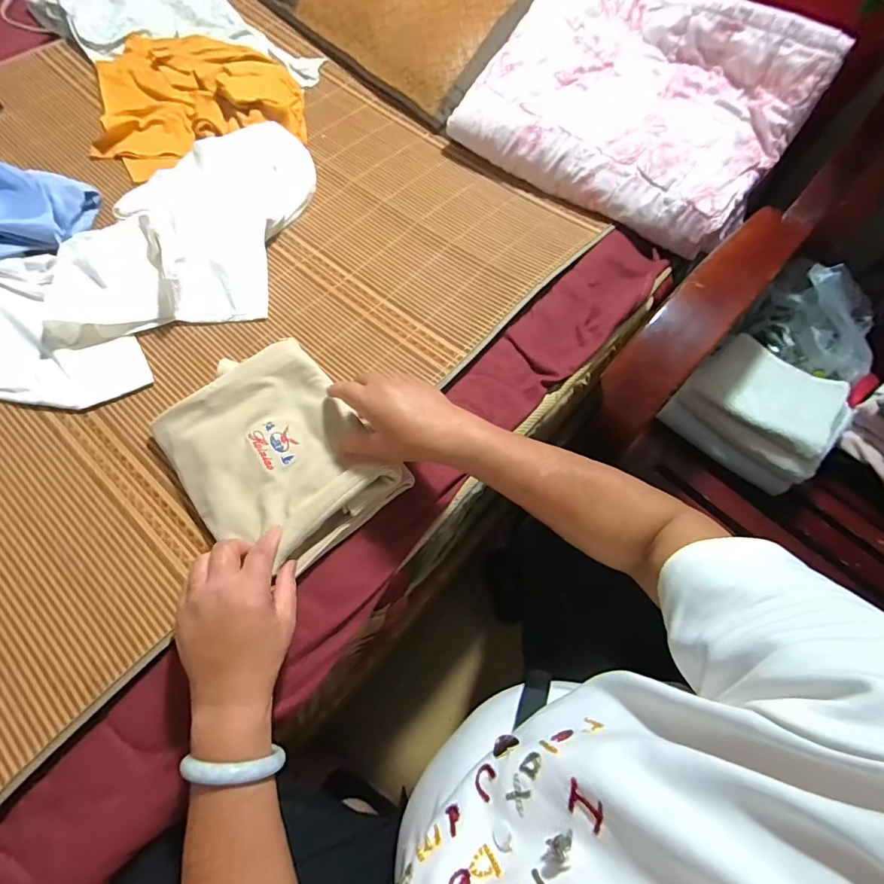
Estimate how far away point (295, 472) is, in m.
0.47
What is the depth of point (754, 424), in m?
0.61
